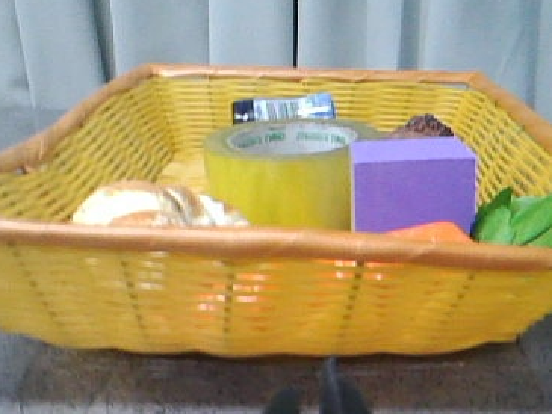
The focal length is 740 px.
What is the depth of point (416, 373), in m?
0.317
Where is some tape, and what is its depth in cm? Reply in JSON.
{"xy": [279, 173], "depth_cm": 41.3}
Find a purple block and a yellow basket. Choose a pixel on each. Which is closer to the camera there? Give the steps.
Purple block: at (413, 186), depth ≈ 36.1 cm
Yellow basket: at (263, 293), depth ≈ 27.0 cm
Comparison: 27.0 < 36.1
Closer to the camera: yellow basket
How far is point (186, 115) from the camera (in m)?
0.605
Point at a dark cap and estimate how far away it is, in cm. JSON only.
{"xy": [244, 111], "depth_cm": 56.7}
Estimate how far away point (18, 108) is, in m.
0.800
